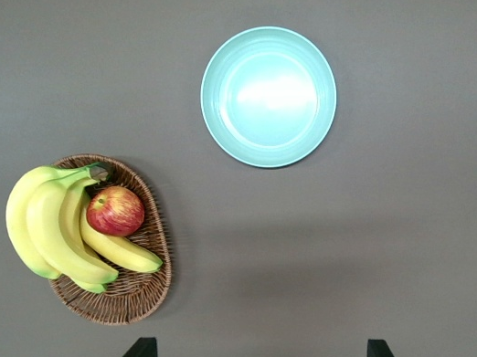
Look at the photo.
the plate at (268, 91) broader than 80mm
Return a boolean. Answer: True
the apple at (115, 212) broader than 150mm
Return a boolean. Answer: False
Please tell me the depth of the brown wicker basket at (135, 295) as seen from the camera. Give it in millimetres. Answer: 582mm.
